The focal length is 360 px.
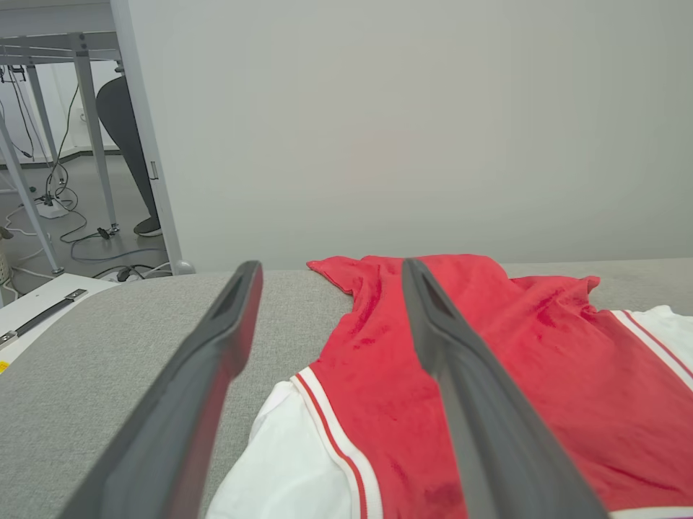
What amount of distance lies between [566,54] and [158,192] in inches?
27.50

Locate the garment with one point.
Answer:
(505, 360)

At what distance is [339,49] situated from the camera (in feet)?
1.685

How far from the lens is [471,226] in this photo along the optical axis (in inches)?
26.04

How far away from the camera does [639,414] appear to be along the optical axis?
0.846 ft

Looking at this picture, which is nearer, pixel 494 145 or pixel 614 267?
pixel 614 267

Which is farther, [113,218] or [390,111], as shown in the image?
[113,218]

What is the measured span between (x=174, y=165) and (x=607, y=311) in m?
0.635

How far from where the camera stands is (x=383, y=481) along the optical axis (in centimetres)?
21.6

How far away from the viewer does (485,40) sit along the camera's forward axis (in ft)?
1.703

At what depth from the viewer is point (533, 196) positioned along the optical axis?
0.639 meters

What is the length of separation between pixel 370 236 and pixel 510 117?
29.8 centimetres

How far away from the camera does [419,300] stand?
0.307 ft

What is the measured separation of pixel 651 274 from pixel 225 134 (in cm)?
64.5

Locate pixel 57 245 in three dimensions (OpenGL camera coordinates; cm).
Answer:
(-107.9, 5.1, -121.0)

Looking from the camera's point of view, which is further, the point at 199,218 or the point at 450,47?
the point at 199,218

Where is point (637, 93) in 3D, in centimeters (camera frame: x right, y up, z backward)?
(46.2, 26.4, -56.6)

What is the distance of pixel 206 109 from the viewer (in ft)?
1.781
